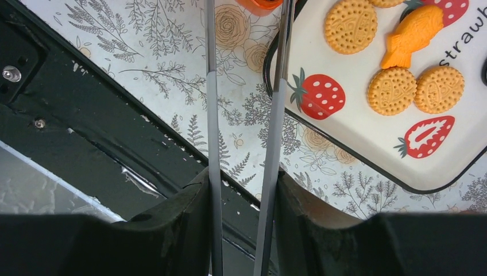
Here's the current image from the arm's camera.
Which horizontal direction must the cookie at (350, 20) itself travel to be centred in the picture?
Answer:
left
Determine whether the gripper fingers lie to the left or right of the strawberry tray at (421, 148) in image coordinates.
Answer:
left
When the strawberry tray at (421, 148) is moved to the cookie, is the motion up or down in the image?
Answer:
up
